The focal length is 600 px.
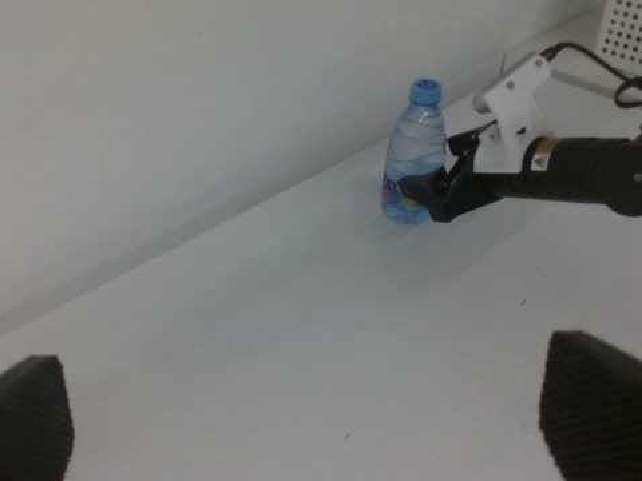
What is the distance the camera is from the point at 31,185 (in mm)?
584

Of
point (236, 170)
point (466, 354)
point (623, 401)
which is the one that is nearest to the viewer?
point (623, 401)

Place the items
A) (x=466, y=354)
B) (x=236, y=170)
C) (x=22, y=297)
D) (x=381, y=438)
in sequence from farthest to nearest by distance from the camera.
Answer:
1. (x=236, y=170)
2. (x=22, y=297)
3. (x=466, y=354)
4. (x=381, y=438)

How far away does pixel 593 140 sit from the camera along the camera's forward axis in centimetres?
50.5

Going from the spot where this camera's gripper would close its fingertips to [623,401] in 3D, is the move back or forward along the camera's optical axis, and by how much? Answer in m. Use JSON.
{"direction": "back", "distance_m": 0.025}

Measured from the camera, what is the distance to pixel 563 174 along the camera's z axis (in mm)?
516

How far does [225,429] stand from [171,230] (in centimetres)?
30.4

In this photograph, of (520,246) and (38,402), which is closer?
(38,402)

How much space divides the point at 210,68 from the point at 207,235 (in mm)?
190

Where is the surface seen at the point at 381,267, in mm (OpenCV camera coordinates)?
(66, 30, 663)

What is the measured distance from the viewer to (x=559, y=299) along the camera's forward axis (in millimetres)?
627

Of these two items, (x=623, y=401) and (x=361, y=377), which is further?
(x=361, y=377)

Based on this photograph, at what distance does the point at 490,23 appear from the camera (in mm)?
979

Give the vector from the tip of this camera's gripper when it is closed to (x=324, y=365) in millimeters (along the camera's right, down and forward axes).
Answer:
(6, 89, 452)

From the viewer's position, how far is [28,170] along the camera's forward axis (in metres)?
0.57

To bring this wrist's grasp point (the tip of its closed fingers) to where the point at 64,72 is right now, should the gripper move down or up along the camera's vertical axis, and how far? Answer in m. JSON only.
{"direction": "up", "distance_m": 0.184}

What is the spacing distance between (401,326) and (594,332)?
0.18 meters

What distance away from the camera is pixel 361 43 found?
0.80 metres

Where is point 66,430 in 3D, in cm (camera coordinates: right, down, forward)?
(-3.9, 2.9, 9.1)

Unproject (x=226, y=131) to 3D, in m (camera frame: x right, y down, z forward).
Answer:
(-0.114, -0.132, 0.726)

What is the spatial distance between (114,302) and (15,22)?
0.943 feet

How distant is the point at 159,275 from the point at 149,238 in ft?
0.28

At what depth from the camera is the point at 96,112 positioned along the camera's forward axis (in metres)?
0.59

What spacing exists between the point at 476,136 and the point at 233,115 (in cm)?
29.9

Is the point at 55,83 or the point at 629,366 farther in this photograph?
the point at 55,83

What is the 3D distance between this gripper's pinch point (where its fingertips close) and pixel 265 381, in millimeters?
454

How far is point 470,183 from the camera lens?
0.58 metres
